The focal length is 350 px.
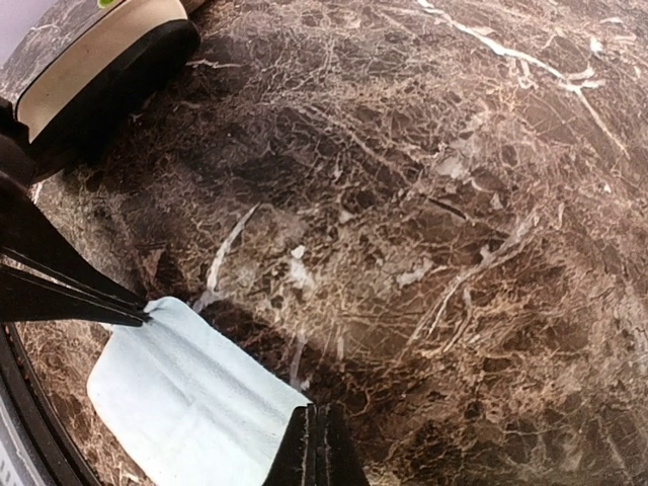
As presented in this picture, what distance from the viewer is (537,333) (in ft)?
0.38

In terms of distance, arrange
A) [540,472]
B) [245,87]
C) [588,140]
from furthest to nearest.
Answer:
[245,87]
[588,140]
[540,472]

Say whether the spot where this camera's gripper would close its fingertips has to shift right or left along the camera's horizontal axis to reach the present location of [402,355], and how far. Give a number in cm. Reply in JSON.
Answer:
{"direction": "right", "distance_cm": 3.3}

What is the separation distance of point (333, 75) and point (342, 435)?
0.542 feet

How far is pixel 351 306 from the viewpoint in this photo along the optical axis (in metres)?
0.14

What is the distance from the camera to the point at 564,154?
0.13 m

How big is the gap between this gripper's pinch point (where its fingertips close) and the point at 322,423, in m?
0.01

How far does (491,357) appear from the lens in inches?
4.61

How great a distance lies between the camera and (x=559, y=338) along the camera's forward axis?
11.1 centimetres

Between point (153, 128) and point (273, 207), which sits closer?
point (273, 207)

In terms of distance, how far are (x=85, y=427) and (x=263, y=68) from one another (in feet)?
0.77

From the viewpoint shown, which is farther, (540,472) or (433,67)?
(433,67)

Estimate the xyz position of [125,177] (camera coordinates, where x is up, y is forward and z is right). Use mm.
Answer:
(40, 188, -116)

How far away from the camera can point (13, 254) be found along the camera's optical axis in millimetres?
87

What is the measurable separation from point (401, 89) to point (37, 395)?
11.40 inches

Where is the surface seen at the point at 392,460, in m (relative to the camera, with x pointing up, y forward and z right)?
(-0.084, 0.115, 0.030)

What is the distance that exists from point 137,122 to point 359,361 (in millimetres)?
198

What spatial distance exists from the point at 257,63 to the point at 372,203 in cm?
11.4

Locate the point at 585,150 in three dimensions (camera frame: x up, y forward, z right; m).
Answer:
(0.044, 0.126, 0.129)

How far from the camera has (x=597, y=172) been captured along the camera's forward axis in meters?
0.12

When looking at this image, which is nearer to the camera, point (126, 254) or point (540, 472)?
point (540, 472)

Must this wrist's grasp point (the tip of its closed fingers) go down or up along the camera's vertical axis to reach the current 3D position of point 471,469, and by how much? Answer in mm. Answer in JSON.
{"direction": "down", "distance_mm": 36}

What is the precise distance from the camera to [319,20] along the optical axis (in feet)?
0.61

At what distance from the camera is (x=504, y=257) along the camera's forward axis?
126 mm

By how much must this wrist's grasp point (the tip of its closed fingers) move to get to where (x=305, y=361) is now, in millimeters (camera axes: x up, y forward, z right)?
(4, 41, -4)

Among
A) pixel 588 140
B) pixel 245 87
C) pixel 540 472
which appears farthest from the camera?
pixel 245 87

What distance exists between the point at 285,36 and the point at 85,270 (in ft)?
0.56
